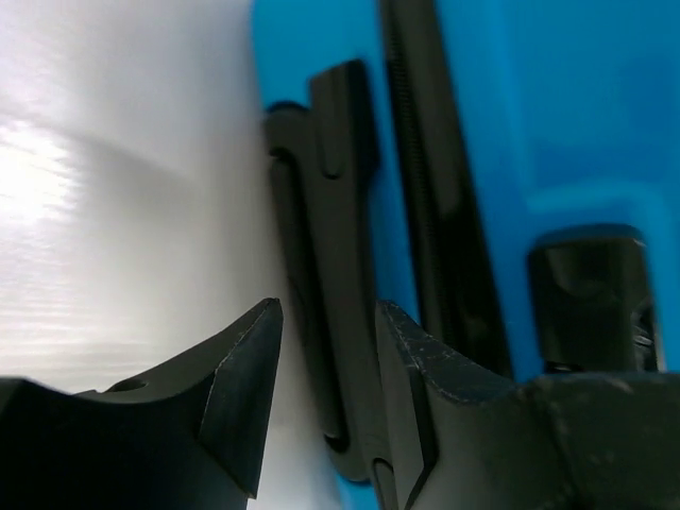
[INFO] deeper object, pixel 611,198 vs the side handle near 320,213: side handle near 320,213
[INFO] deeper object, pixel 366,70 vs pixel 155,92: pixel 155,92
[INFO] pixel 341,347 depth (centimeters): 20.4
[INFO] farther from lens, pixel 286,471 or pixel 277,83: pixel 286,471
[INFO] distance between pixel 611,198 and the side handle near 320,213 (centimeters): 11.3
